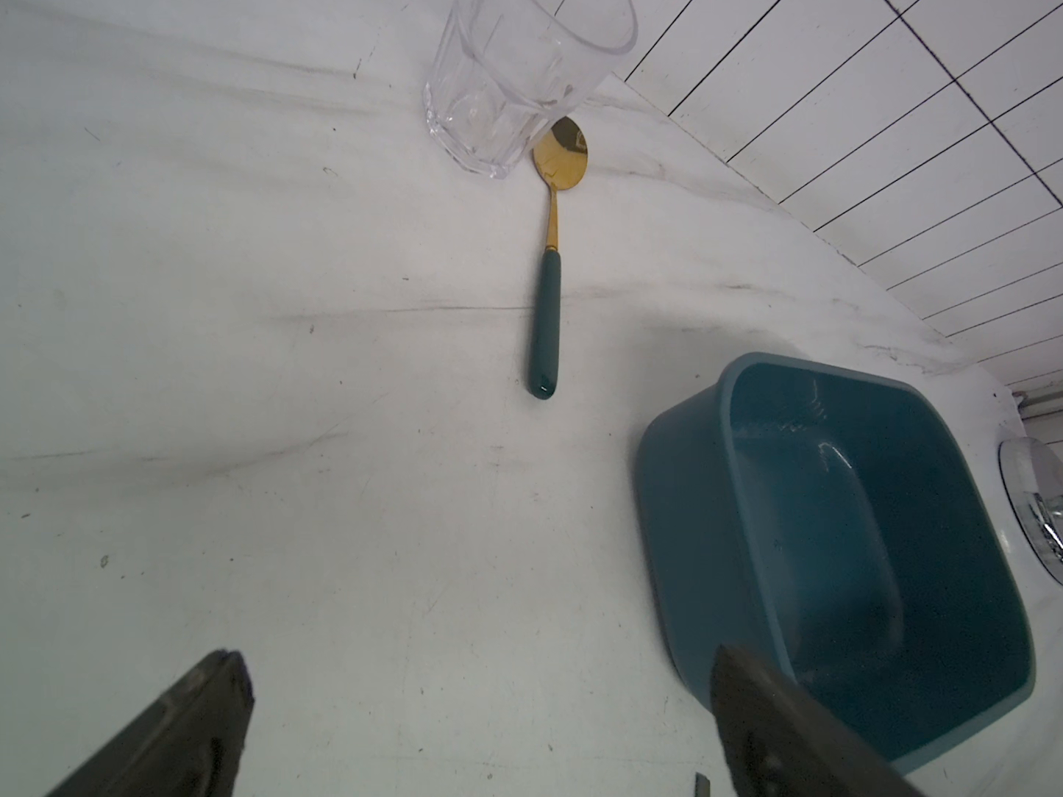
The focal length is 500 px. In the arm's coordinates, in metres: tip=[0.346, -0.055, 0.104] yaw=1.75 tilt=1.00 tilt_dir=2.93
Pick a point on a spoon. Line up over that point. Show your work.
Spoon: pixel (561, 151)
Spot straight below the gripper: (329, 650)
Error right in the image ≈ 0.107 m
Error up in the image ≈ 0.251 m
Image right, in the arm's axes = (cos(yaw), sin(yaw)) = (cos(1.75), sin(1.75)) = (-0.178, 0.984)
Image up, in the arm's axes = (-sin(yaw), cos(yaw)) = (-0.984, -0.178)
Move = error right × image right + error up × image up = 0.107 × (-0.178, 0.984) + 0.251 × (-0.984, -0.178) = (-0.266, 0.061) m
Target = tip + move = (0.346, -0.055) + (-0.266, 0.061) = (0.080, 0.006) m
Length of the move = √((-0.266)² + 0.061²) = 0.273 m
Lined up to begin with (within 0.02 m)? 0.273 ≥ 0.02, so no
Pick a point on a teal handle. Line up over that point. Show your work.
Teal handle: pixel (546, 298)
Spot straight below the gripper: (329, 650)
Error right in the image ≈ 0.095 m
Error up in the image ≈ 0.154 m
Image right, in the arm's axes = (cos(yaw), sin(yaw)) = (cos(1.75), sin(1.75)) = (-0.178, 0.984)
Image up, in the arm's axes = (-sin(yaw), cos(yaw)) = (-0.984, -0.178)
Move = error right × image right + error up × image up = 0.095 × (-0.178, 0.984) + 0.154 × (-0.984, -0.178) = (-0.168, 0.066) m
Target = tip + move = (0.346, -0.055) + (-0.168, 0.066) = (0.178, 0.011) m
Length of the move = √((-0.168)² + 0.066²) = 0.180 m
Lined up to begin with (within 0.02 m)? 0.180 ≥ 0.02, so no
